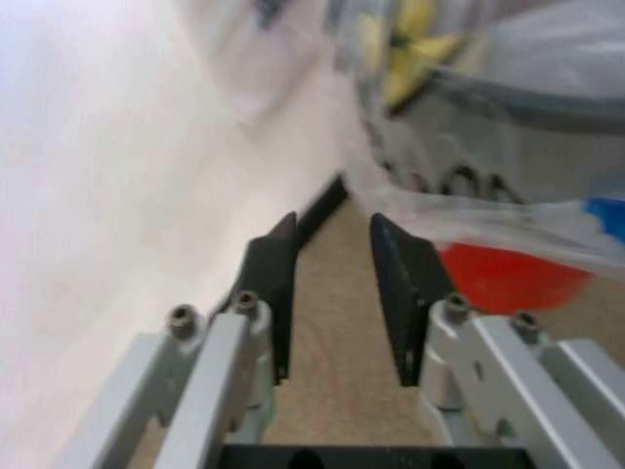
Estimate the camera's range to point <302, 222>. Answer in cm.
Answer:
I'd estimate 53.7 cm.
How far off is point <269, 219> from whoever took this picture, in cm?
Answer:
Roughly 49.8 cm.
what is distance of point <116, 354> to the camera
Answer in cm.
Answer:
It's about 45.3 cm away.
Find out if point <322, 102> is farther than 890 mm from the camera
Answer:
Nope.
